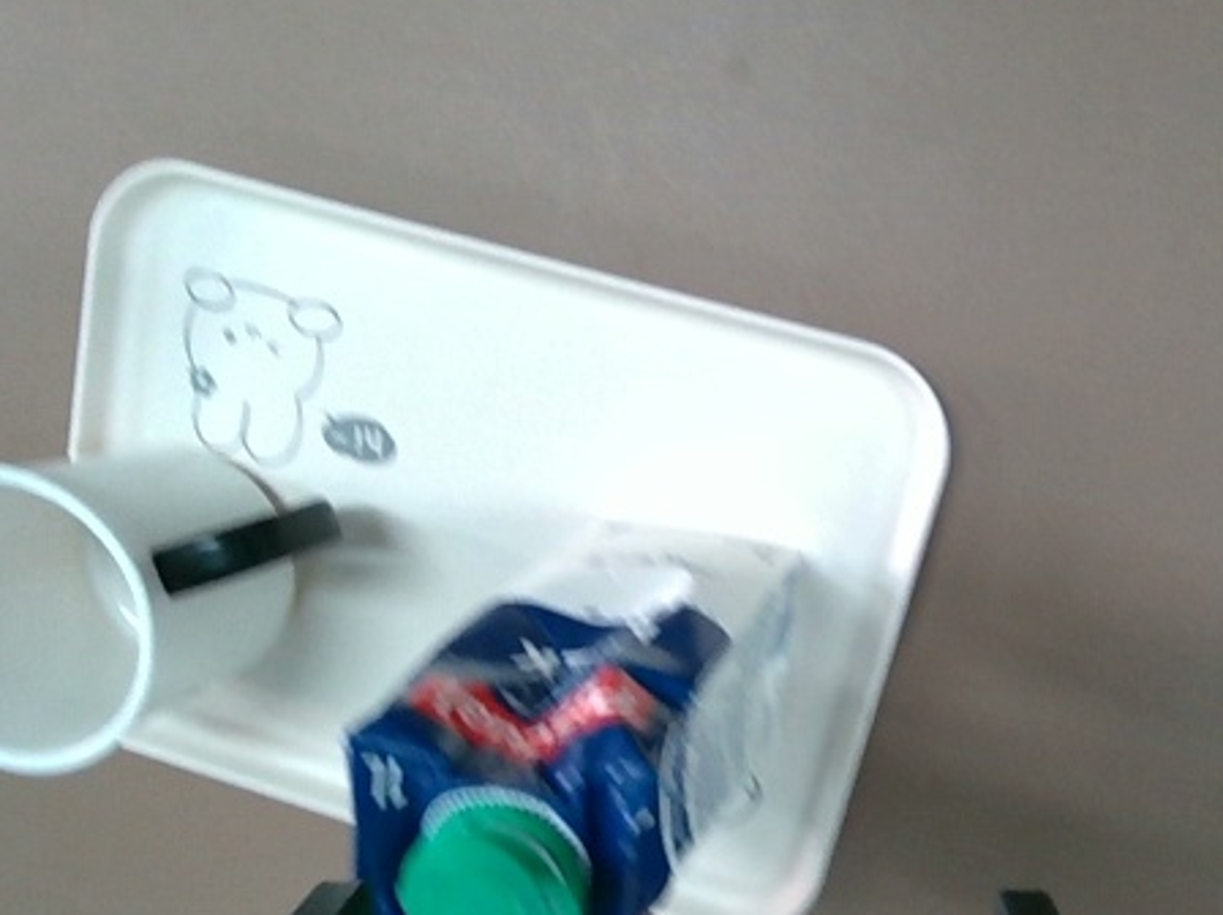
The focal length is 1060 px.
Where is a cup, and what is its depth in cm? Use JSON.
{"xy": [64, 595], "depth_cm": 37.5}
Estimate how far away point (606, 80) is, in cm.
34.3
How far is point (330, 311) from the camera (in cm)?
36.9
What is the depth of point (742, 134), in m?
0.341
